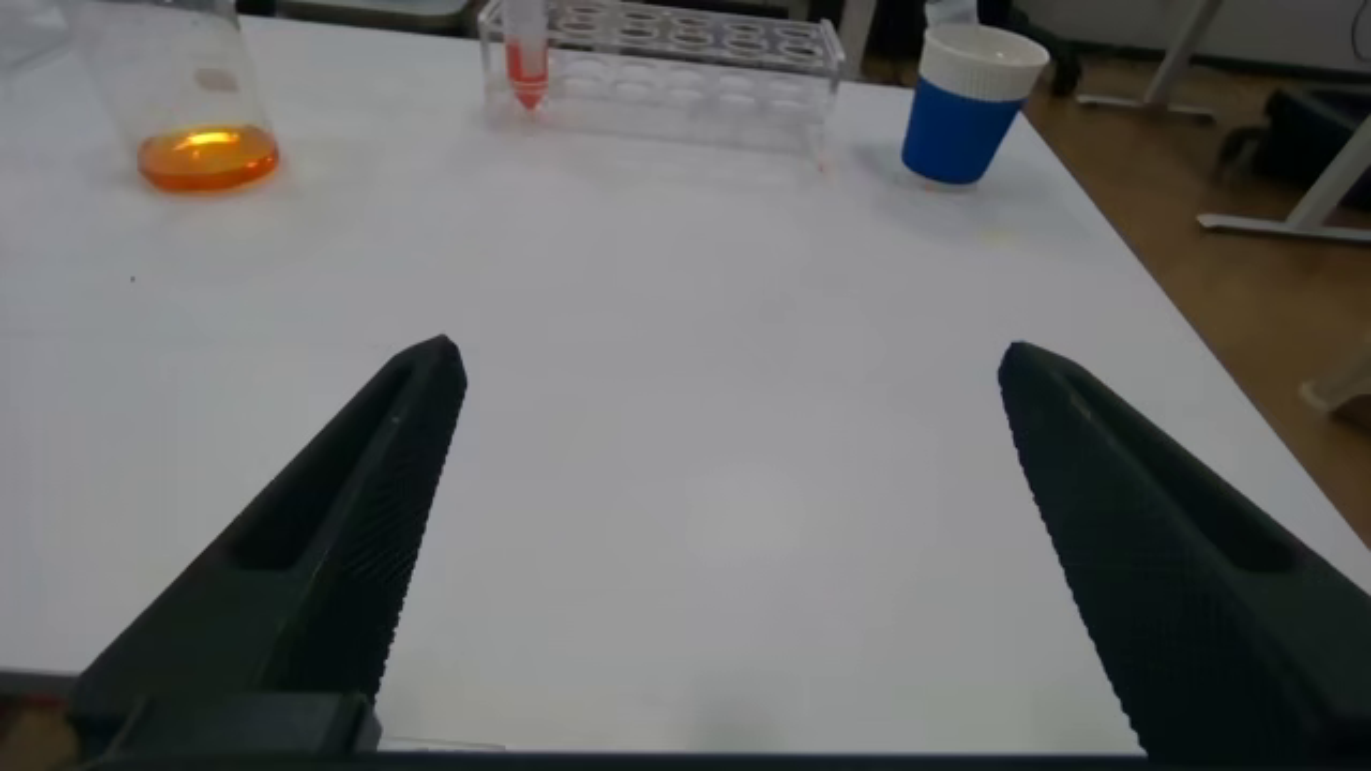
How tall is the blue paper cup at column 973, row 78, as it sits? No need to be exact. 9cm.
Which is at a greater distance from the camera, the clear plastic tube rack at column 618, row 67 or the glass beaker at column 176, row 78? The clear plastic tube rack.
